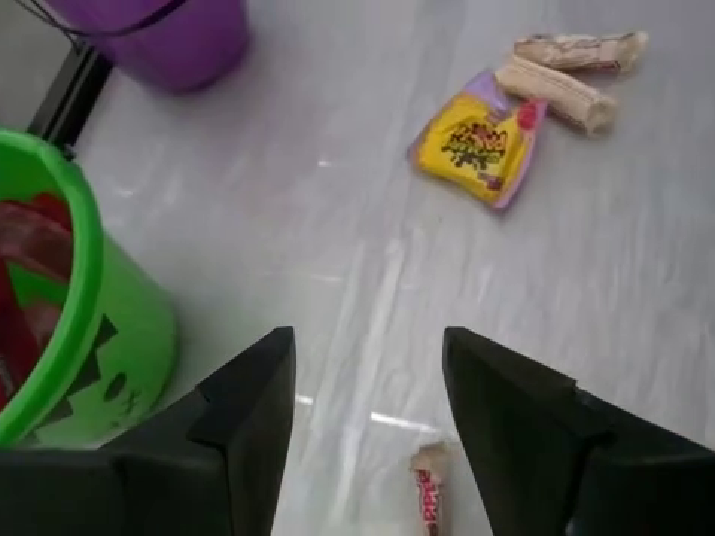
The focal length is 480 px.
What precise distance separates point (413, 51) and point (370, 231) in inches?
6.03

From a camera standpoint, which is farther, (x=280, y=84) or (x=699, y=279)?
(x=280, y=84)

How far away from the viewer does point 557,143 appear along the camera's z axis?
12.65 inches

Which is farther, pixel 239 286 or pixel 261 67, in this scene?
pixel 261 67

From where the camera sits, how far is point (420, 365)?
0.925 ft

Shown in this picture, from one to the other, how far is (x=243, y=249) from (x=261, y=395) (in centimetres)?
26.6

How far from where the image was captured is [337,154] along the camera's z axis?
0.346 m

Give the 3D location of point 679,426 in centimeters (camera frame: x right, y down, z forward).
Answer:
(16.2, 8.0, 25.0)

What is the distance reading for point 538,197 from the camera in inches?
12.17

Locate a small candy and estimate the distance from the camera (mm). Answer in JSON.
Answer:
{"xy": [426, 492], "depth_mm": 239}

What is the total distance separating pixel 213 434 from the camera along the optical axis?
61mm

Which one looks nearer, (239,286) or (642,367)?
(642,367)

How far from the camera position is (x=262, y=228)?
13.11 inches

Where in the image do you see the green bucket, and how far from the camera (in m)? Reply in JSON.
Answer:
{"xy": [130, 320], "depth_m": 0.231}

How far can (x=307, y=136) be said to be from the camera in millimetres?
357

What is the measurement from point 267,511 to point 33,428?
0.141 m

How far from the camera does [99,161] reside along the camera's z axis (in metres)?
0.379

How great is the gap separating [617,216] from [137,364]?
0.937 ft

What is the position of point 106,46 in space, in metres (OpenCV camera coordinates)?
(-0.174, -0.153, 0.322)
